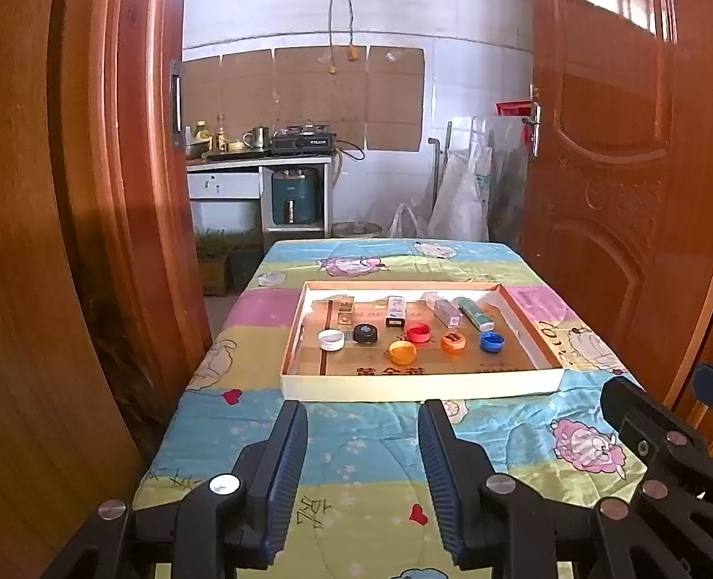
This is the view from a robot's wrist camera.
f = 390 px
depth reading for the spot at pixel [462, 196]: 1.61 metres
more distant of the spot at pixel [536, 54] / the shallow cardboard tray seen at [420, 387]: the spot at pixel [536, 54]
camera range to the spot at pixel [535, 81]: 1.05 metres
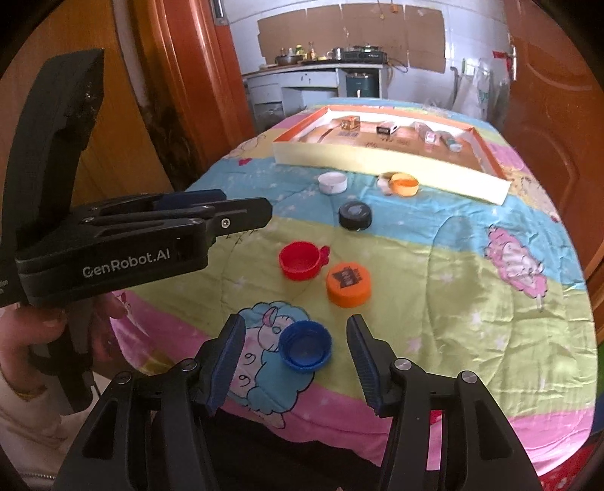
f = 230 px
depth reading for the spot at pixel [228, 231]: 0.12 metres
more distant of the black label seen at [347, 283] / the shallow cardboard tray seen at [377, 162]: the shallow cardboard tray
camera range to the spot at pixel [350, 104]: 0.54 metres
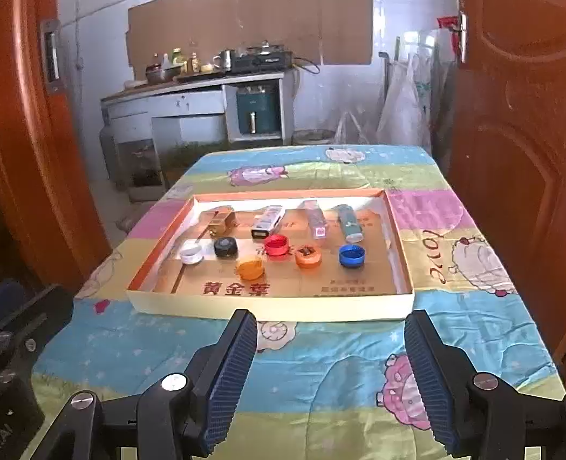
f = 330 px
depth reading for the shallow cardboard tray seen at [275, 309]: 0.31 metres
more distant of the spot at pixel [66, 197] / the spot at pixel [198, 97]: the spot at pixel [198, 97]
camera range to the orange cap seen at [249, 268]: 0.38 metres
